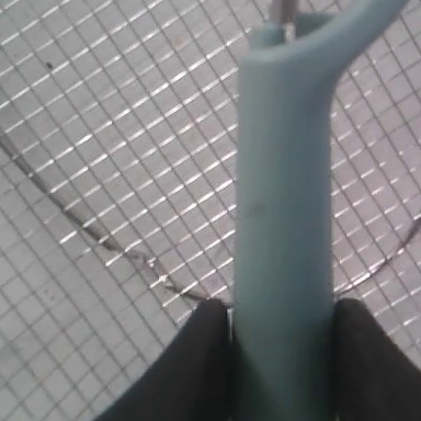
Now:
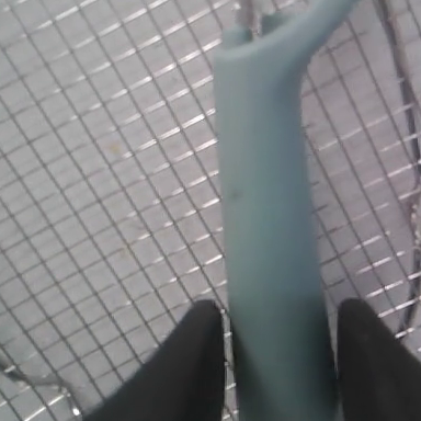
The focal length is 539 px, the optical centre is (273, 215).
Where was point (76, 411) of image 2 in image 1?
[162, 277]
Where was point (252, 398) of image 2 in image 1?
moved
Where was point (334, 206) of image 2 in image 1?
[370, 76]
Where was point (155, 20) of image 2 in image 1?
out of view
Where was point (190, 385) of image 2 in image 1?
on the gripper
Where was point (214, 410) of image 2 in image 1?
on the gripper
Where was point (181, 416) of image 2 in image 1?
on the gripper
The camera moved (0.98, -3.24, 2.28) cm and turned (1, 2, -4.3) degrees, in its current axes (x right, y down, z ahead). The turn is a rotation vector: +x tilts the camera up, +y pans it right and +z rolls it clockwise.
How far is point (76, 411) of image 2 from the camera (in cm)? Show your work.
Same point in image 1: (162, 277)
Lens distortion: small
With the camera's turn undone = (162, 277) rotated by (-1, -2, 4.3) degrees = (137, 278)
Shift in y = 278 - 411 = -133 px
Pixels from centre = 278 - 215 = 63 px
Depth = (focal length * move down - pixels from centre * move ahead) / shift = (539 * (-3.24) - 63 * 2.28) / (-133) = (-1746.36 - 143.64) / (-133) = -1890 / (-133) = 14.2 cm
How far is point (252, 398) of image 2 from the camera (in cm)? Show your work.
Same point in image 1: it moved, so can't triangulate
Depth ~ 10.6 cm
